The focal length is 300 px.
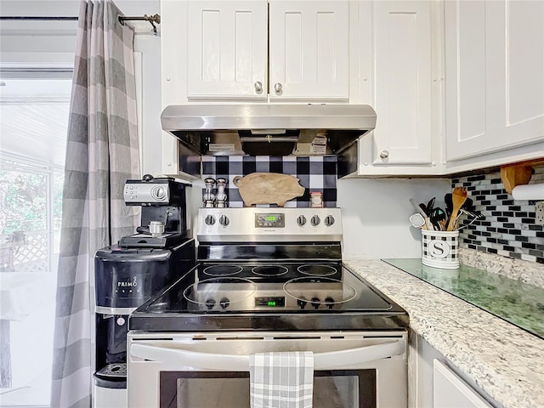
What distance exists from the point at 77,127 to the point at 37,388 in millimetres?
1325

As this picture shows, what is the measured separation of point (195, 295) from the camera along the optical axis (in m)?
0.99

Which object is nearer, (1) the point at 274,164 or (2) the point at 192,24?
(2) the point at 192,24

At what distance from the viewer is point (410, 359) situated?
2.67 feet

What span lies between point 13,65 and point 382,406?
208 centimetres

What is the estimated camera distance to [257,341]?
805mm

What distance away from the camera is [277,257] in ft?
4.74

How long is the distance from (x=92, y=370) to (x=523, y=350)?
149cm

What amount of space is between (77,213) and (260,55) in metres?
1.01

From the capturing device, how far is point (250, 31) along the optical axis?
1186 mm

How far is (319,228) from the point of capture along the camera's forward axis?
1445mm

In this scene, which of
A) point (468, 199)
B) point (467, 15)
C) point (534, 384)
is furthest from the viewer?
point (468, 199)

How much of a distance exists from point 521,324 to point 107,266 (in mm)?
1206

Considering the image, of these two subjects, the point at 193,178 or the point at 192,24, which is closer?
the point at 192,24

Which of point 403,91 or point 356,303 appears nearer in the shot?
point 356,303

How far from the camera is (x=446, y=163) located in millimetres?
1206

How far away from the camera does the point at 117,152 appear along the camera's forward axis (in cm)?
132

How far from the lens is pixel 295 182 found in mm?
1508

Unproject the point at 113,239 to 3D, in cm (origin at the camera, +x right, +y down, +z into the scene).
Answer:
(-70, 16, 131)

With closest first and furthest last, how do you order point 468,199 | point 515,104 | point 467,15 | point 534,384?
point 534,384 < point 515,104 < point 467,15 < point 468,199

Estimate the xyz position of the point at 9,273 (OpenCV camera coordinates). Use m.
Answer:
(-1.30, 0.34, 1.47)

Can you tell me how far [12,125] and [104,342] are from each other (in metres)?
1.22

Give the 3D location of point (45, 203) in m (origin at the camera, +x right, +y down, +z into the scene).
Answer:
(-1.16, 0.00, 1.52)
